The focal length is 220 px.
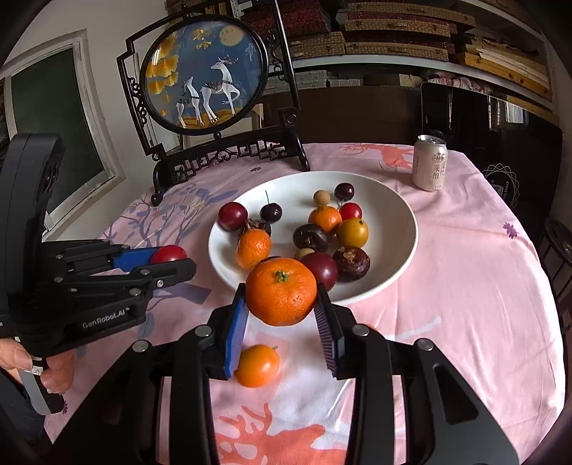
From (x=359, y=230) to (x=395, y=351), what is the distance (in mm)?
171

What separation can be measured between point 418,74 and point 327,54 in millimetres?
510

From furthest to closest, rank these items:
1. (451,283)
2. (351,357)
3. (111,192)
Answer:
(111,192), (451,283), (351,357)

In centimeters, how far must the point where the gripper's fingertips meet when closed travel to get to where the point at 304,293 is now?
2.9

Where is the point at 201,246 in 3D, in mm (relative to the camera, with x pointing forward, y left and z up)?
(309, 120, -18)

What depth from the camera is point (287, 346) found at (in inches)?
7.06

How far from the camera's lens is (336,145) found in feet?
1.82

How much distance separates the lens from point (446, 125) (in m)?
0.71

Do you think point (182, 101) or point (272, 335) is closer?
point (272, 335)

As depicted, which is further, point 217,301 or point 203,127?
point 203,127

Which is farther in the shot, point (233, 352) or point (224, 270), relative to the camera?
point (224, 270)

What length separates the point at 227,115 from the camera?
443mm

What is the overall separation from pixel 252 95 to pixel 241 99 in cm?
2.8

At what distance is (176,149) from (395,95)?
1.42 m

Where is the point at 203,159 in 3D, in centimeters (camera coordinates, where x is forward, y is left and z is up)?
(51.1, 20.1, 18.9)

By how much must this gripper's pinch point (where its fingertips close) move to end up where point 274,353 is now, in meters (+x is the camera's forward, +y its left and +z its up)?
(0.029, 0.008, -0.060)

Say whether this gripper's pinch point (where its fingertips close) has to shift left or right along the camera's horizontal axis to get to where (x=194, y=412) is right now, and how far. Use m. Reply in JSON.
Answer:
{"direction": "left", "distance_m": 0.024}

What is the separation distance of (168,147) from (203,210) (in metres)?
1.29

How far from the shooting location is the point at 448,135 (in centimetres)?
72.6

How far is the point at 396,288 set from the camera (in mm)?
199

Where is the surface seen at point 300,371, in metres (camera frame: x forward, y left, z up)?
(0.158, -0.015, -0.115)

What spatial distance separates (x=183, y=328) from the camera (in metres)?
0.21

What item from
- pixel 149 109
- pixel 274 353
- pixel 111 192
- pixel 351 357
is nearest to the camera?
pixel 351 357

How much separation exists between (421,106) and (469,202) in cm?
80.6

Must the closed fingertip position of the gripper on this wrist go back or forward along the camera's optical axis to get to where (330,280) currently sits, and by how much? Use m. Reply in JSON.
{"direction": "forward", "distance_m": 0.058}

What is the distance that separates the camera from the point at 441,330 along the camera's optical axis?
150mm

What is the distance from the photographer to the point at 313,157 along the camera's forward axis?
51.3 cm
